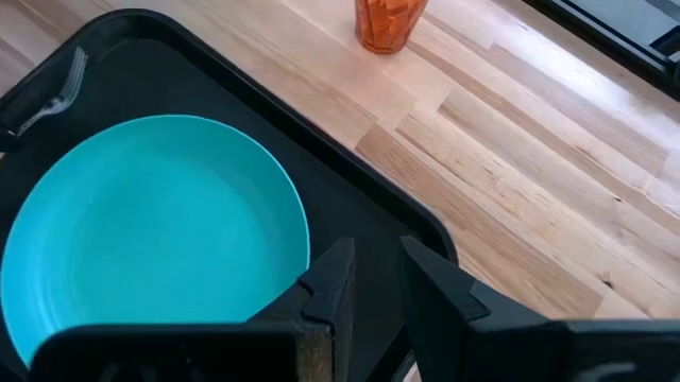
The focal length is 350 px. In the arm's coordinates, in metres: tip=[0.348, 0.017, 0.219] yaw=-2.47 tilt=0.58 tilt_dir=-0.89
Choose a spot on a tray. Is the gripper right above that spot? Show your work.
Tray: at (156, 73)
Spot straight below the gripper: (358, 262)
Gap right in the picture ~ -0.213 m
Gap up in the picture ~ 0.193 m
Picture right, in the arm's axes = (cos(yaw), sin(yaw)) = (cos(-2.47), sin(-2.47)) = (-0.783, -0.622)
Picture up, in the arm's axes = (-sin(yaw), cos(yaw)) = (0.622, -0.783)
Move = gap right * picture right + gap up * picture up = -0.213 * (-0.783, -0.622) + 0.193 * (0.622, -0.783) = (0.287, -0.019) m
Goal = tip + move = (0.348, 0.017) + (0.287, -0.019) = (0.635, -0.002) m
Length of the move = sqrt(0.287**2 + (-0.019)**2) = 0.288 m
Lined up (within 0.02 m)? 0.288 >= 0.02, so no
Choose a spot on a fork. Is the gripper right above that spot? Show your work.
Fork: at (60, 102)
Spot straight below the gripper: (358, 262)
Gap right in the picture ~ -0.304 m
Gap up in the picture ~ 0.157 m
Picture right, in the arm's axes = (cos(yaw), sin(yaw)) = (cos(-2.47), sin(-2.47)) = (-0.783, -0.622)
Picture up, in the arm's axes = (-sin(yaw), cos(yaw)) = (0.622, -0.783)
Move = gap right * picture right + gap up * picture up = -0.304 * (-0.783, -0.622) + 0.157 * (0.622, -0.783) = (0.336, 0.066) m
Goal = tip + move = (0.348, 0.017) + (0.336, 0.066) = (0.684, 0.083) m
Length of the move = sqrt(0.336**2 + 0.066**2) = 0.342 m
Lined up (within 0.02 m)? 0.342 >= 0.02, so no
